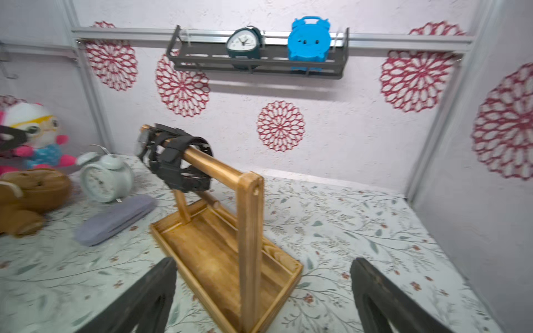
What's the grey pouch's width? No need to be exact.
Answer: Roughly 6cm.
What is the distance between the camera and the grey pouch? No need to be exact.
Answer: I'd estimate 41cm.
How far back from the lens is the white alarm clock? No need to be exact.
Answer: The depth is 48cm.
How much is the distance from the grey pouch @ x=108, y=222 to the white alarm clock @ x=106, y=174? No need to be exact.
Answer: That's roughly 13cm.
